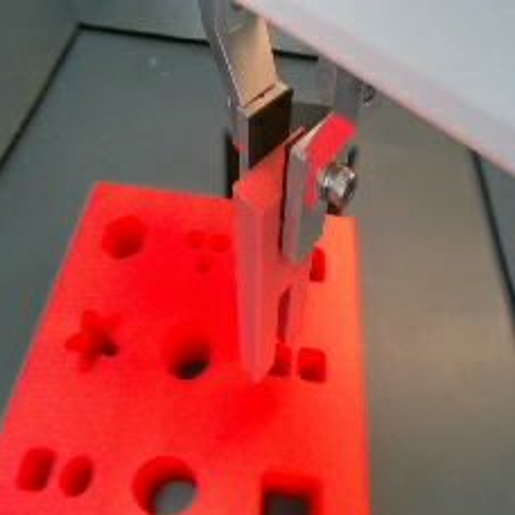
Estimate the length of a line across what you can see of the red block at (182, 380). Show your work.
Real size ≈ 22.6 cm
Endpoints: (19, 380), (360, 380)
Apparent size = 360 - 19 = 341 px
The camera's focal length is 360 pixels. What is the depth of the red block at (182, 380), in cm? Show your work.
Depth = focal length × real size / apparent size = 360 × 22.6 / 341 = 23.9 cm
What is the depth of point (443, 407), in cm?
28.7
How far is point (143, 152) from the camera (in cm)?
39.7
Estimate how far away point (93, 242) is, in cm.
27.9
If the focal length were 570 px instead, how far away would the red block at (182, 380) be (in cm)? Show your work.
Depth = focal length × real size / apparent size = 570 × 22.6 / 341 = 37.8 cm
